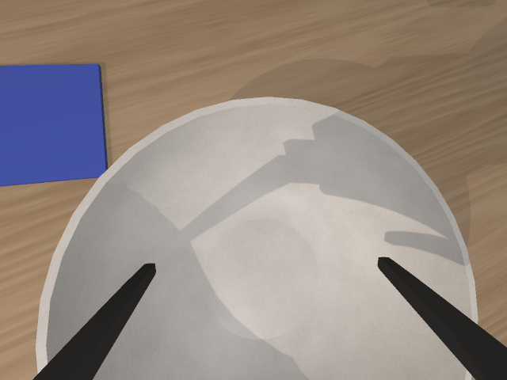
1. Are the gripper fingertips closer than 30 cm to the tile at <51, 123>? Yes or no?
Yes.
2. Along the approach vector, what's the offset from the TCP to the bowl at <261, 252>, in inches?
0.9 in.
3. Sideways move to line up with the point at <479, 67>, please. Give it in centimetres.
16.6 cm to the right.
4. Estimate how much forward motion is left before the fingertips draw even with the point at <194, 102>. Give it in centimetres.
5.5 cm.
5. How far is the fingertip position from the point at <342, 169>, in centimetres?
6.3 cm.
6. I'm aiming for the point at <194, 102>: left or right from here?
Left.
